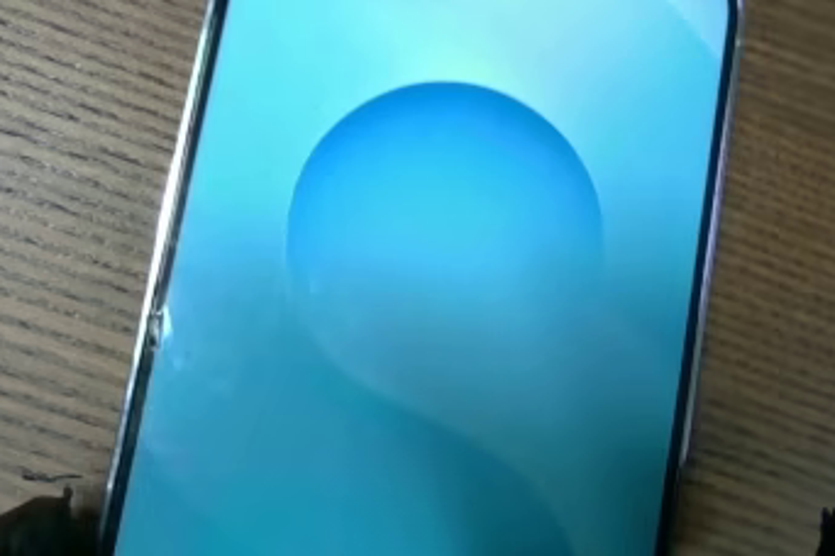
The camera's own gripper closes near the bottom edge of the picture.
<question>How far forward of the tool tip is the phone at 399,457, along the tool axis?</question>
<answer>0.4 in</answer>
